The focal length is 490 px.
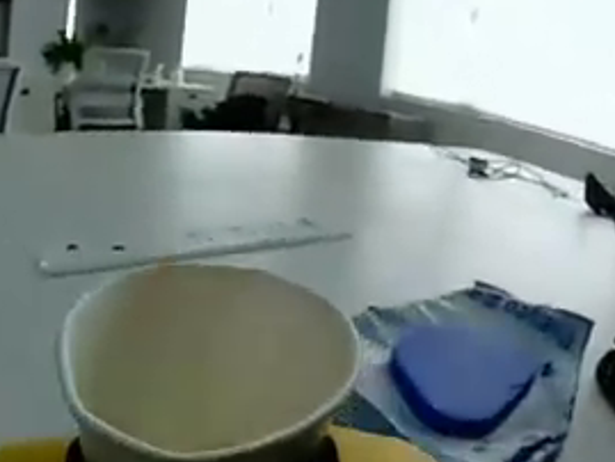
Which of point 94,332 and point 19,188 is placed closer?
point 94,332

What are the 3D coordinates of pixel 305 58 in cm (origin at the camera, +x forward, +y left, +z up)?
(331.1, -2.3, 121.7)

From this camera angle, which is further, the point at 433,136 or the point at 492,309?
the point at 433,136

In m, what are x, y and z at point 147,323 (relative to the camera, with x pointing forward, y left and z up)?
(0.118, 0.040, -0.024)

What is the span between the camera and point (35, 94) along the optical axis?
2.50 m

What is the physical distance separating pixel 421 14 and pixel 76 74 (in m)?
2.17

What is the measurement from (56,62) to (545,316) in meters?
3.54

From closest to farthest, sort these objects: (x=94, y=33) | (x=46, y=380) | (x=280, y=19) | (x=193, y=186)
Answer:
1. (x=46, y=380)
2. (x=193, y=186)
3. (x=280, y=19)
4. (x=94, y=33)

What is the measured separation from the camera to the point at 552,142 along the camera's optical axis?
7.092 ft

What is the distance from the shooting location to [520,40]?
7.279 feet

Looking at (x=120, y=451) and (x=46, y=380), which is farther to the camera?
(x=46, y=380)

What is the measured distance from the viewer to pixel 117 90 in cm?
289.8

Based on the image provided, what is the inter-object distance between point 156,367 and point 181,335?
1.1 centimetres

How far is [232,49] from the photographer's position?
12.542 feet

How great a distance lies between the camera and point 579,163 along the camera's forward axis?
2.08 metres

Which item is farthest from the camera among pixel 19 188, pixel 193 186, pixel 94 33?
pixel 94 33

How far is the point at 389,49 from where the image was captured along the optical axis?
275.7cm

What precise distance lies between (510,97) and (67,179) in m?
2.35

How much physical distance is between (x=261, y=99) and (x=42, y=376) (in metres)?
2.61

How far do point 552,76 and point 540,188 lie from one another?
1368 mm

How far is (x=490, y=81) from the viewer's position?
2.38 meters

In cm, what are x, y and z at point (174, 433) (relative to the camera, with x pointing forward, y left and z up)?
(12.5, 3.5, -5.8)

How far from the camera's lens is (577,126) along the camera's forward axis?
2.08 meters
